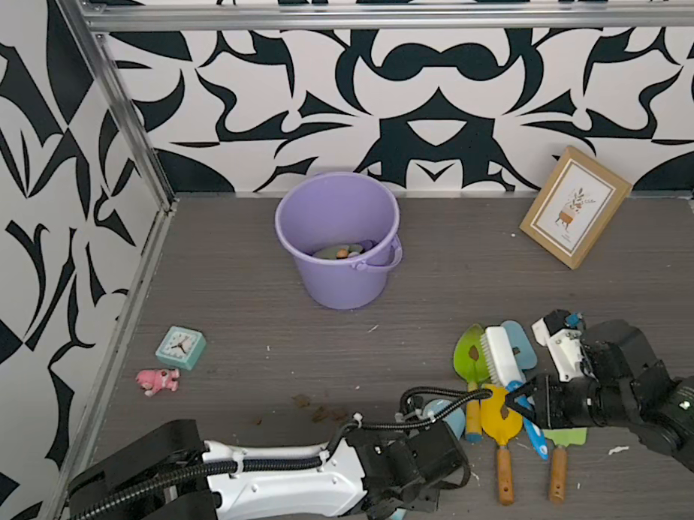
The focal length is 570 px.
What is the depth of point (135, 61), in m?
1.012
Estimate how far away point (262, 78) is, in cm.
104.8
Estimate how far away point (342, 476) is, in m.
0.557
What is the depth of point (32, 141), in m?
0.846
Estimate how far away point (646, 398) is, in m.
0.600
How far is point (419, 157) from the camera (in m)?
1.208
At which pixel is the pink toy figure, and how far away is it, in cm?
(150, 383), 93.1 cm
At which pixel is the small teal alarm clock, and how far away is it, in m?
(184, 348), 0.973 m
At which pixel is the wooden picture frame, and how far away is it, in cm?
(575, 202), 109.2 cm
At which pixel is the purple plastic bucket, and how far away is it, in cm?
(342, 238), 111.7 cm
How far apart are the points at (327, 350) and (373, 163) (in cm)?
42.3
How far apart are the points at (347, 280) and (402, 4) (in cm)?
48.8
